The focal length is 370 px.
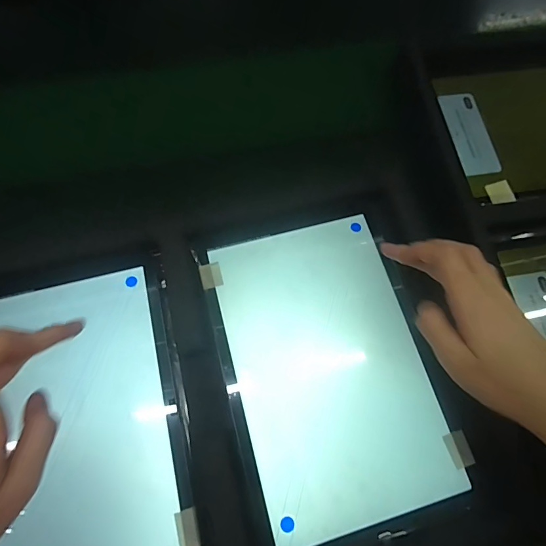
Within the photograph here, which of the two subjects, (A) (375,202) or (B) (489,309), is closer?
(B) (489,309)

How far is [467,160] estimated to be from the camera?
1.202 ft

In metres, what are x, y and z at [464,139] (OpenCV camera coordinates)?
(0.194, -0.135, 0.374)

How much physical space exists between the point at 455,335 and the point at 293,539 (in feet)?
0.591

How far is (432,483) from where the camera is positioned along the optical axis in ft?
0.907

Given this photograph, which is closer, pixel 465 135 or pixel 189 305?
pixel 189 305

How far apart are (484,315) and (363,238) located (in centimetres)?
14.3

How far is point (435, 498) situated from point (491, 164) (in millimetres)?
303

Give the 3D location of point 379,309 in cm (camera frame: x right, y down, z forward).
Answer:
(9.1, 3.1, 31.9)

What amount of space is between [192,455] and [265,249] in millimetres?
172

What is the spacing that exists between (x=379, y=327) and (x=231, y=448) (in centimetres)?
15.0

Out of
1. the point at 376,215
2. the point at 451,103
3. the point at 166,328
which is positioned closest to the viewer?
the point at 166,328

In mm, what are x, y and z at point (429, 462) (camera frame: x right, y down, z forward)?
(117, 142, 281)

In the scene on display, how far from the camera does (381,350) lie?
1.019ft

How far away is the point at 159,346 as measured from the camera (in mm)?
303

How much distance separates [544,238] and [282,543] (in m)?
0.333

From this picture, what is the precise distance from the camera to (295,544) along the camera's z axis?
10.38 inches

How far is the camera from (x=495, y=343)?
0.210m

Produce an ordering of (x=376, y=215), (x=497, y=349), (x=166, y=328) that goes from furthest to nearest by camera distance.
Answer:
(x=376, y=215), (x=166, y=328), (x=497, y=349)

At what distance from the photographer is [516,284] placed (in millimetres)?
329

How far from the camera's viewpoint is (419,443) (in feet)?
0.938

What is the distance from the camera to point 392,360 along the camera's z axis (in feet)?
1.007

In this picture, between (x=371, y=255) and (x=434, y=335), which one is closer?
(x=434, y=335)
